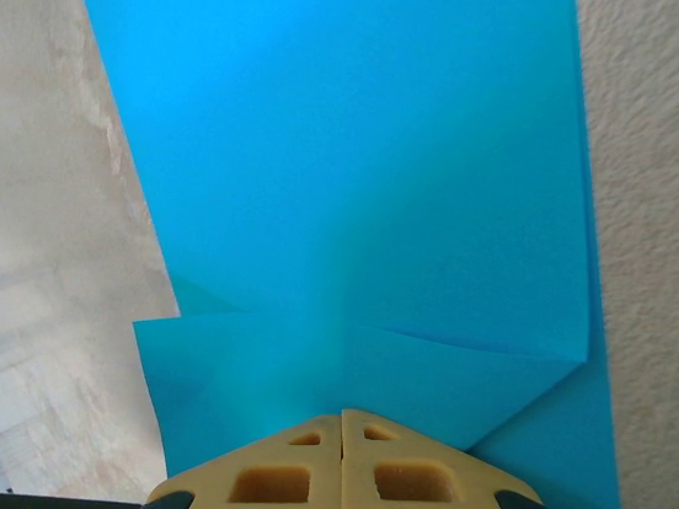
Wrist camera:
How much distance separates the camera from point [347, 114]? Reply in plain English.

The depth is 7.3 cm.

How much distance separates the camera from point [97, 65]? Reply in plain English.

The depth is 11.8 cm.

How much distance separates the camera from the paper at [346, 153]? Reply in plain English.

The depth is 7.5 cm.

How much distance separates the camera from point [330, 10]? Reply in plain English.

The depth is 6.9 cm.

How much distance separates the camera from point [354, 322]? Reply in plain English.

The depth is 8.5 cm.

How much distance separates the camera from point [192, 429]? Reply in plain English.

The depth is 13.7 cm.

